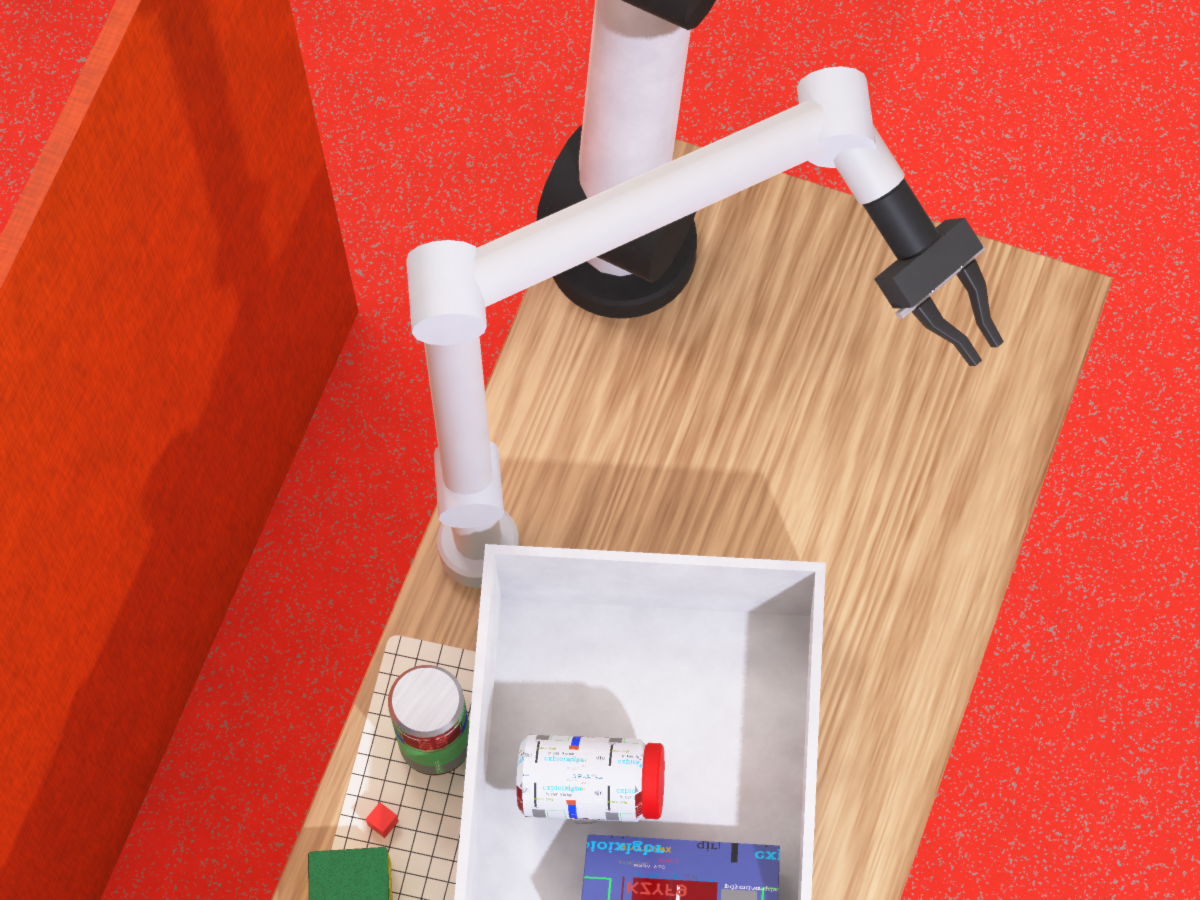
> Distance from camera to the jar at x=590, y=778: does it exceed 540 centimetres? (yes/no)
No.
> Find the depth of point x=318, y=875. I need it in cm. Digits only.
277
> Depth to the can at x=429, y=719, please. I need it in cm. Digits only.
274
> Find the depth of point x=682, y=126. I need it in cm. Digits only.
390
